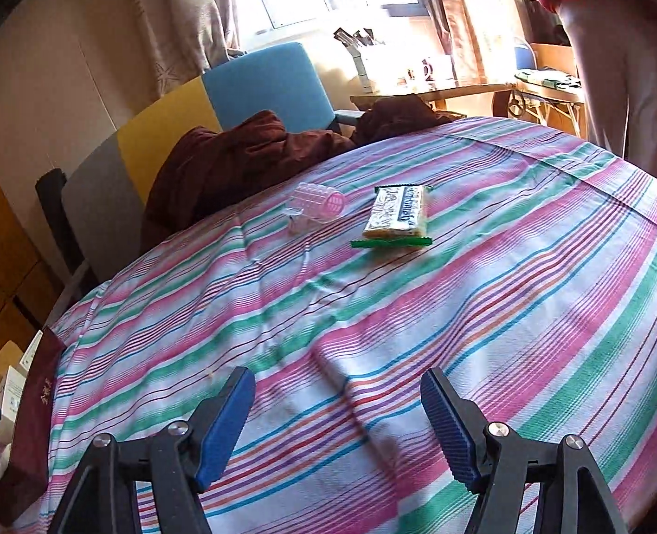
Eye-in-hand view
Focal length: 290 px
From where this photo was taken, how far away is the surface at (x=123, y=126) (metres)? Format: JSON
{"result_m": 0.757}

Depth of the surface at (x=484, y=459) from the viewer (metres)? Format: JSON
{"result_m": 0.056}

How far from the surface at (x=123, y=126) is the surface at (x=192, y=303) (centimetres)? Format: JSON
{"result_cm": 97.7}

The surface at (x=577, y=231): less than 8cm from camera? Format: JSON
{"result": false}

